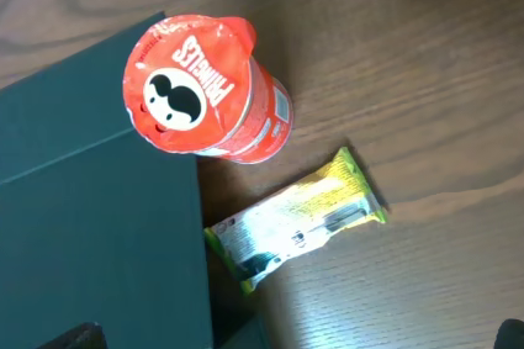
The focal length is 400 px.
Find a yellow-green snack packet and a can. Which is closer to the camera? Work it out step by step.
Yellow-green snack packet: pixel (324, 205), depth ≈ 26.3 cm
Can: pixel (208, 106), depth ≈ 20.2 cm
Depths: 20.2 < 26.3
Closer to the camera: can
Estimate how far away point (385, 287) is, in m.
0.282
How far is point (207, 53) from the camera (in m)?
0.199
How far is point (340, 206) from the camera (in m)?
0.261
